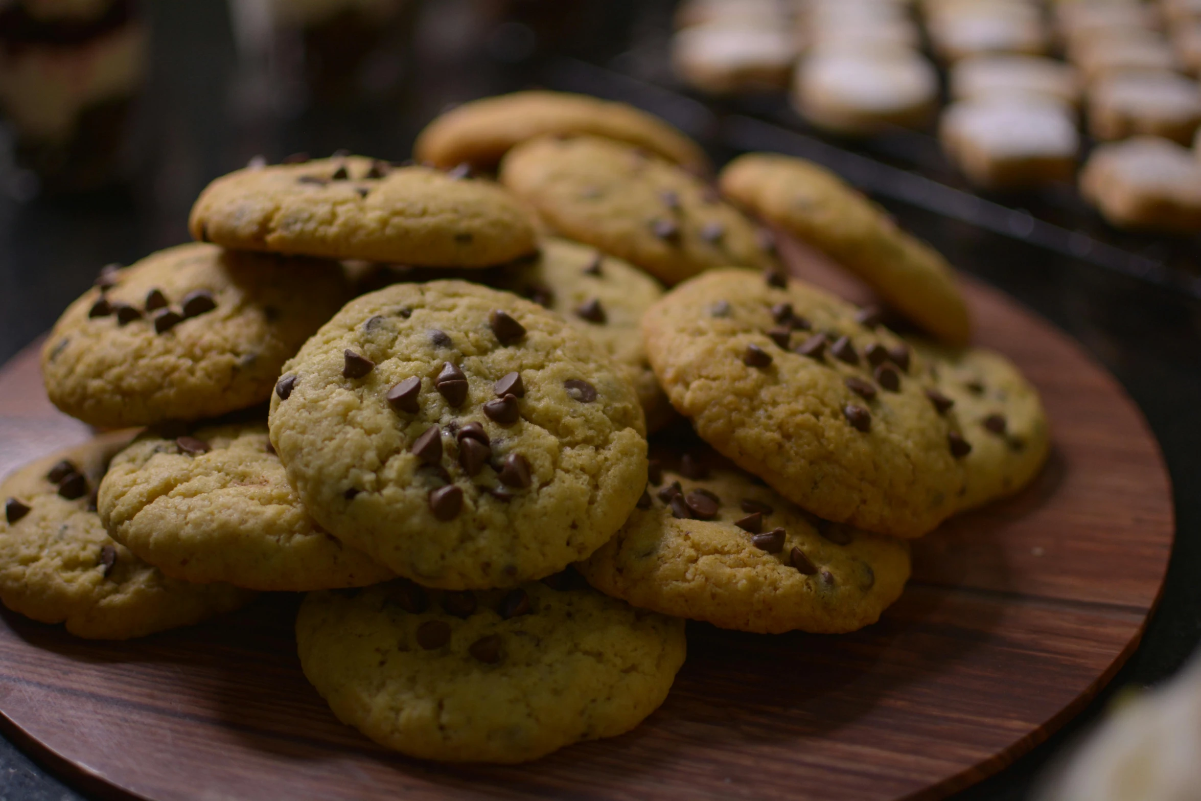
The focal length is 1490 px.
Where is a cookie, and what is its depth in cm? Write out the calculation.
Position in the image: (488, 667)
Edge pixels: (300, 663), (675, 670)
Size in the image = √((675 − 300)² + (670 − 663)²) = 375 px
True size ≈ 6.8 cm
Depth = focal length × true size ÷ size in the image = 1490 × 6.8 ÷ 375 = 27.0 cm
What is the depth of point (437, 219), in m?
0.300
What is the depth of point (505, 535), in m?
0.265
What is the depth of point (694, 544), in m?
0.280
